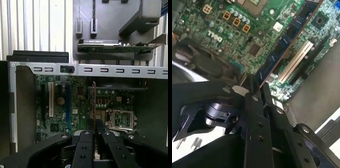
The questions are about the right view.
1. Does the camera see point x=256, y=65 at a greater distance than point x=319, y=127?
Yes
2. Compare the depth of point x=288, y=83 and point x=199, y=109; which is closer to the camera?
Point x=199, y=109
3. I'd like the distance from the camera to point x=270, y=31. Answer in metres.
0.327 m
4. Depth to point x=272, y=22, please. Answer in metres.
0.322 m
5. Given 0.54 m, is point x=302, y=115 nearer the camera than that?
Yes
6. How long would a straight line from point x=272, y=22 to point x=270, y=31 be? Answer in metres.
0.013 m
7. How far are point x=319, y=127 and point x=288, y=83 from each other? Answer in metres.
0.148 m
